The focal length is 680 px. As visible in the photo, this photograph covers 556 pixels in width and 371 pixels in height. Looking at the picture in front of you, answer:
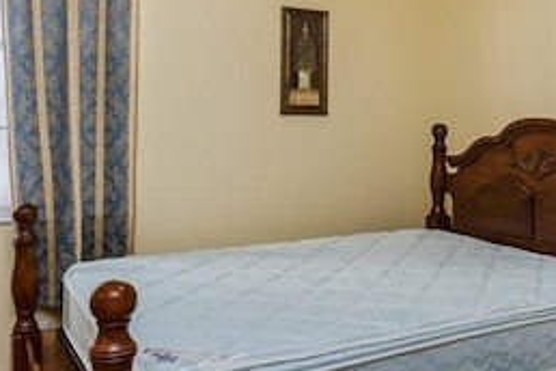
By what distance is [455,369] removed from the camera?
2032mm

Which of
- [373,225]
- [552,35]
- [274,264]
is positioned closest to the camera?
[274,264]

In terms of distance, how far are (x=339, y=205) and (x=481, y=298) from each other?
1.69 meters

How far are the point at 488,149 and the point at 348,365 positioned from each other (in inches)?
71.7

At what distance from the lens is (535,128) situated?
3038 millimetres

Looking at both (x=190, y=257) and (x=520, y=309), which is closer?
(x=520, y=309)

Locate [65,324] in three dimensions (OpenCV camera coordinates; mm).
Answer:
(-793, 522, 2748)

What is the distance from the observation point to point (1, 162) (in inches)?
121

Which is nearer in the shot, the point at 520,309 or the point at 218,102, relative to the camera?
the point at 520,309

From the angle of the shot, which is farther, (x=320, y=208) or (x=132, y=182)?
(x=320, y=208)

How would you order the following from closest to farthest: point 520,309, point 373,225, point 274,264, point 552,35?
point 520,309, point 274,264, point 552,35, point 373,225

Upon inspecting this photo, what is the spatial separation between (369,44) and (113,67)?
151cm

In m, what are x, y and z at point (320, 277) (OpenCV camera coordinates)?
(0.17, 0.34, 2.59)

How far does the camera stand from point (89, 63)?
3062 mm

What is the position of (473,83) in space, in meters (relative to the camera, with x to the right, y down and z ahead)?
(1.13, -0.59, 3.81)

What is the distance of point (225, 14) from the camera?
3.43 metres

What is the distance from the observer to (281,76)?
3.60 m

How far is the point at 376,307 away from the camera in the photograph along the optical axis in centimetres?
216

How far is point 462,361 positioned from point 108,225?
5.79ft

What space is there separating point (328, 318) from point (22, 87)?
1.70m

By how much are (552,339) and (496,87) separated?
183 centimetres

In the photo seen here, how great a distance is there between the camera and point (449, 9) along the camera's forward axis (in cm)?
395

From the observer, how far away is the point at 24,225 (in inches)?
109
